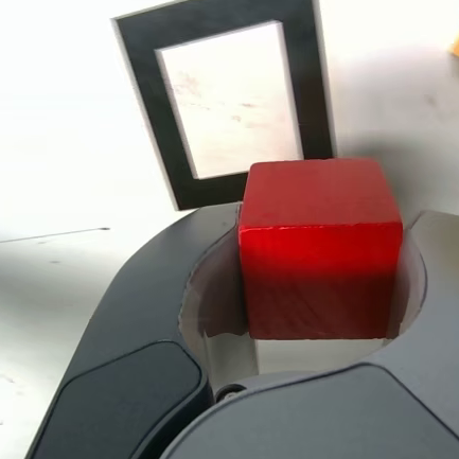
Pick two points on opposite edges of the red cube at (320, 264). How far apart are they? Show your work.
Physical span: about 5.4 cm
Edges: (320, 160), (320, 338)
Apparent span = 338 - 160 = 178 px
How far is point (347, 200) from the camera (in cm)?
10.6
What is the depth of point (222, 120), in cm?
22.0
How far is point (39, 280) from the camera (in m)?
0.300
